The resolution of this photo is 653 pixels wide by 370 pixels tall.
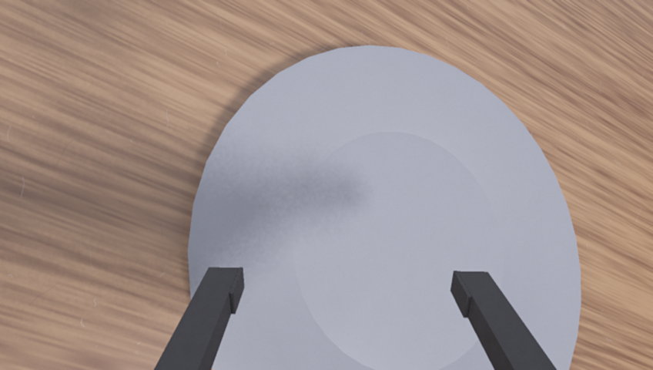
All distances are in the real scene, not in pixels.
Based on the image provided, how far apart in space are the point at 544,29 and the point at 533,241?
0.209m

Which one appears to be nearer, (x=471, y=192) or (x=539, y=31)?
(x=471, y=192)

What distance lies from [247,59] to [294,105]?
1.81 inches

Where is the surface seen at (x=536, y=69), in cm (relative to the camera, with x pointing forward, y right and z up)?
(32.7, 18.7, 10.3)

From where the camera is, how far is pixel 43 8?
0.200m

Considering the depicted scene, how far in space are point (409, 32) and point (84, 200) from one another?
247 millimetres

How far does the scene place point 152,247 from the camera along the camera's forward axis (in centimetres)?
19.1

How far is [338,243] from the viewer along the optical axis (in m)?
0.222

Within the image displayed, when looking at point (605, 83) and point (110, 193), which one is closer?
point (110, 193)

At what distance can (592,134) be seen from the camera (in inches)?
13.10

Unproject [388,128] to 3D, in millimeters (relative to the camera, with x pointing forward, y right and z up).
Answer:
(253, 43, 39)

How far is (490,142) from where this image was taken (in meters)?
0.273

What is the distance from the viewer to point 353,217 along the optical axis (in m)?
0.230

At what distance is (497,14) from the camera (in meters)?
0.326

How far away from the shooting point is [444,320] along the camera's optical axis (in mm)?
235

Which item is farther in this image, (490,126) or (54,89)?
(490,126)

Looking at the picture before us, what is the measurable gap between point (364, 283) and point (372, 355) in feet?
0.134

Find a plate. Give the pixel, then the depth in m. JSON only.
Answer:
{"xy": [380, 218], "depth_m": 0.236}
